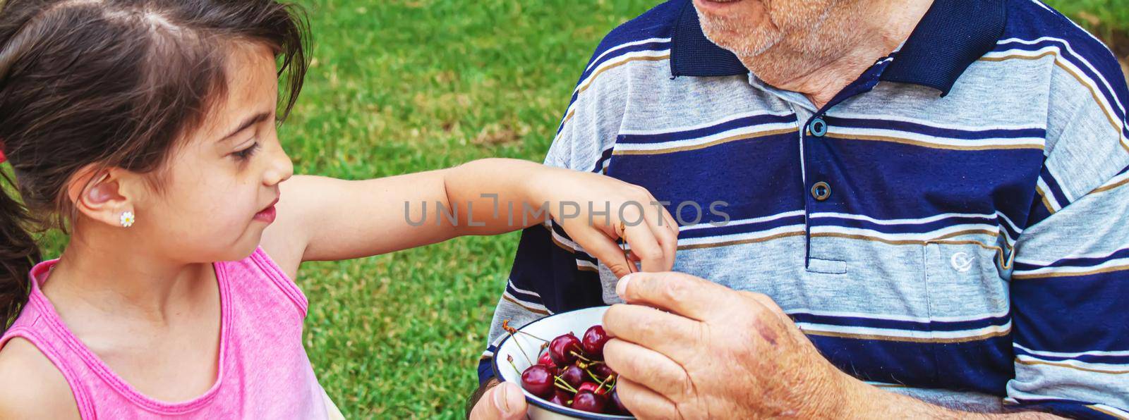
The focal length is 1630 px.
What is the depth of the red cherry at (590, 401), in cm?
95.6
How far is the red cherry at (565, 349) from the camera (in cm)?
100.2
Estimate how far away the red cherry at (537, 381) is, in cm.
97.6
